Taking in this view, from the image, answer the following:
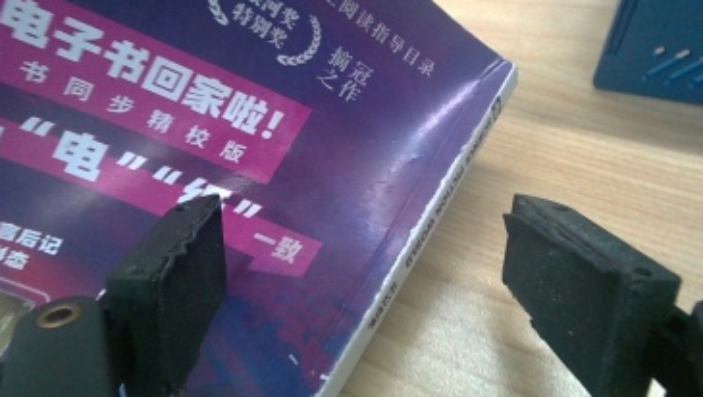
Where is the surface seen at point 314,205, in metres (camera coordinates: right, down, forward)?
(-0.010, 0.002, 0.110)

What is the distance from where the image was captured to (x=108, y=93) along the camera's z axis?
0.088 meters

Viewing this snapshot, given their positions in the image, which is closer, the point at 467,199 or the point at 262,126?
the point at 262,126

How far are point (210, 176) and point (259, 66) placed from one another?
0.029 metres

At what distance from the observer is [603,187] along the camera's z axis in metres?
0.134

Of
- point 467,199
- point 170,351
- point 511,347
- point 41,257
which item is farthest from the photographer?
point 467,199

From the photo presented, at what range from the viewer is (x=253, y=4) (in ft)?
0.313

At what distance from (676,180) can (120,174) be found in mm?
156

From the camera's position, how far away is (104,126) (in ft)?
0.295

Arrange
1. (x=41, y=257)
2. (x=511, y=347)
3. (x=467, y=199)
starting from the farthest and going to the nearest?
(x=467, y=199), (x=511, y=347), (x=41, y=257)

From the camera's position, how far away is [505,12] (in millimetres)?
193

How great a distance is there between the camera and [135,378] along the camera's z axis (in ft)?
0.205

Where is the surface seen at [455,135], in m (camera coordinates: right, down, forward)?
(0.028, -0.017, 0.113)

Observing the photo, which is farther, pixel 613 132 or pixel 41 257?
pixel 613 132

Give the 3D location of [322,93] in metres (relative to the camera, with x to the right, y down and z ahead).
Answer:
(-0.008, -0.028, 0.111)

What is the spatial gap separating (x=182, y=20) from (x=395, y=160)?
2.49 inches

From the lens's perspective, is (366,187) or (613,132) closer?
(366,187)

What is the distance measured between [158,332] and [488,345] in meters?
0.085

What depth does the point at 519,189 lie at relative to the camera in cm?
13.9

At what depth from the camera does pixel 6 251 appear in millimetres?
86

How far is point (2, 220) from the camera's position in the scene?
85 millimetres

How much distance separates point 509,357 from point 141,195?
0.330 ft

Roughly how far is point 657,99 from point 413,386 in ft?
0.423
